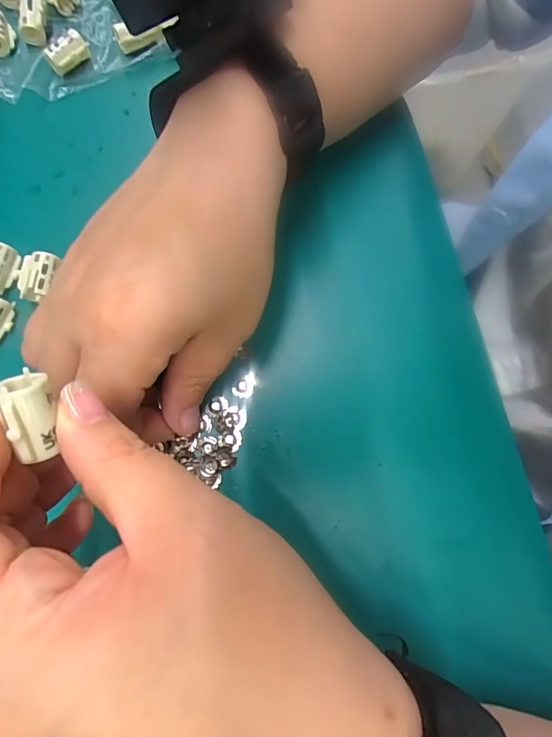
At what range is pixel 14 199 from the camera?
22.9 centimetres

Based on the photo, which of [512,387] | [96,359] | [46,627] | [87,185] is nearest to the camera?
[46,627]

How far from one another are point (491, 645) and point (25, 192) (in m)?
0.308

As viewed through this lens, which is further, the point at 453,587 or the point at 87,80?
the point at 87,80

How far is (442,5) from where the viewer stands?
209mm

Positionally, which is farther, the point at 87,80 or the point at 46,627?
the point at 87,80

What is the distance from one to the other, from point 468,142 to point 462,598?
0.841 metres

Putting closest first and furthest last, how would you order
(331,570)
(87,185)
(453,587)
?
(331,570)
(453,587)
(87,185)

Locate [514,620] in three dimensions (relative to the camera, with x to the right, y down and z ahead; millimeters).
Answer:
(108, 114, 196)

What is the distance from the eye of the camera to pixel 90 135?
0.237 m

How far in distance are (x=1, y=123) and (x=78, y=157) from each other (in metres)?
0.046

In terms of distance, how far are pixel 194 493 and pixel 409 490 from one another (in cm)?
16.3

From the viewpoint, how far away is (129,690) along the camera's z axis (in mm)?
84

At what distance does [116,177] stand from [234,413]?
0.146 metres

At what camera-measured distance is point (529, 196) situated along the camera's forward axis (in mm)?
203

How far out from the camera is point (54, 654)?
0.083 m

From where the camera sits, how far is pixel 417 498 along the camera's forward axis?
0.786ft

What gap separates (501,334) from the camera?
27.3 cm

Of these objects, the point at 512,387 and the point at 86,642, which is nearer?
the point at 86,642

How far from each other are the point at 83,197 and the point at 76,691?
22.0cm

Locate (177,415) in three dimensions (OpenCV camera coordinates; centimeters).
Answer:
(-4.2, 2.0, 18.5)

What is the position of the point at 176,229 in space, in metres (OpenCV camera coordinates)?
(-0.033, -0.046, 0.143)

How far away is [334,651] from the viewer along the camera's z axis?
0.101m
